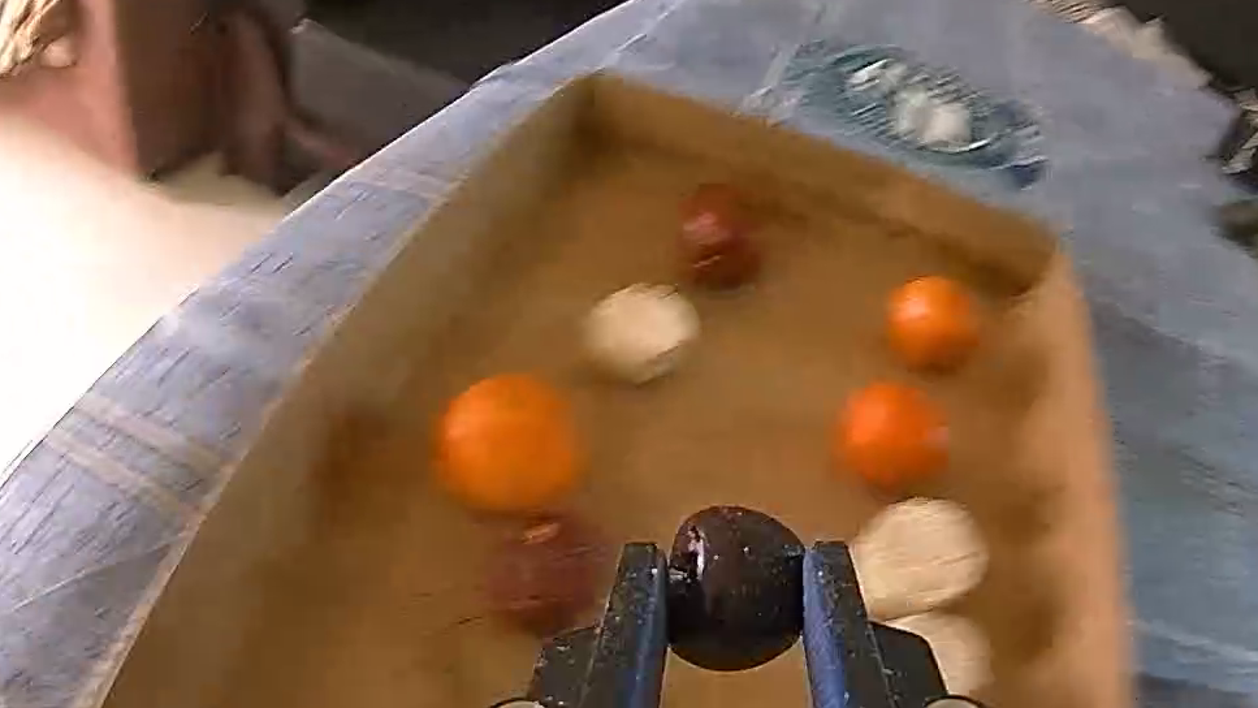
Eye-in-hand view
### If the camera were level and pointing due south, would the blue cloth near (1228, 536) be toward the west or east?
west

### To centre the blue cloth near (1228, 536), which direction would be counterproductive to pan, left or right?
left

